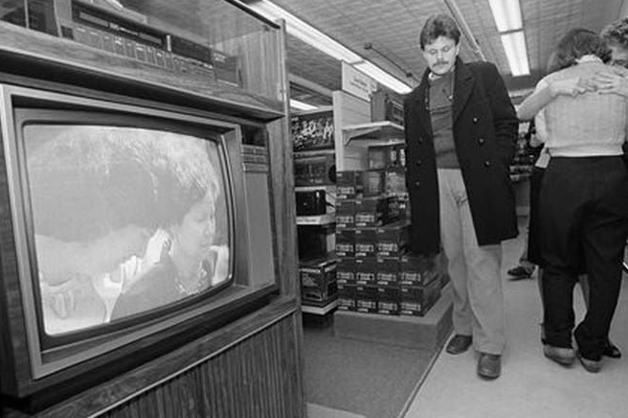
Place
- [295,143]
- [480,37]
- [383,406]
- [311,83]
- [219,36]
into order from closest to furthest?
[219,36] < [383,406] < [295,143] < [480,37] < [311,83]

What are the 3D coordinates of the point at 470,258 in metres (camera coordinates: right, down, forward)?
(0.70, 0.22, 1.78)

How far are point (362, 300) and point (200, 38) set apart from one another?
1.70 metres

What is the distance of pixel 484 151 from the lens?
1.68m

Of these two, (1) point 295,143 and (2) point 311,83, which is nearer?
(1) point 295,143

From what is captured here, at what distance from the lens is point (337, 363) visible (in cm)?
199

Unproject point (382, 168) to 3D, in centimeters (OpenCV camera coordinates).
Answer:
(47, -28, 274)

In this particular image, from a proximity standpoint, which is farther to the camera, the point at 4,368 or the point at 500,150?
the point at 500,150

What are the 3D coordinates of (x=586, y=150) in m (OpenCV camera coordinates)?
(1.13, -0.24, 1.64)

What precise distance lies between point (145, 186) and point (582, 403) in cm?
170

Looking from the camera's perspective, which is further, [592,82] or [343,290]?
[343,290]

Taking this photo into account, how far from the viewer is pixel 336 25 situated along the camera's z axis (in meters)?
5.00

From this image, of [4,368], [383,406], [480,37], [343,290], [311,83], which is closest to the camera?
[4,368]

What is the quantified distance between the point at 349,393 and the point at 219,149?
1287mm

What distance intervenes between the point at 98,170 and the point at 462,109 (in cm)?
150

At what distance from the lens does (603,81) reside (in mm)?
1599

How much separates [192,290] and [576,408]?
4.88 ft

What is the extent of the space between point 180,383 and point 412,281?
1.68 m

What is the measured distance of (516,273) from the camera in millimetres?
3367

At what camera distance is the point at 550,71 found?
1.81 m

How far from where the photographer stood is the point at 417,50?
608cm

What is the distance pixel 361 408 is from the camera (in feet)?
5.17

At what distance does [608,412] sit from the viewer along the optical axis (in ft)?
4.64
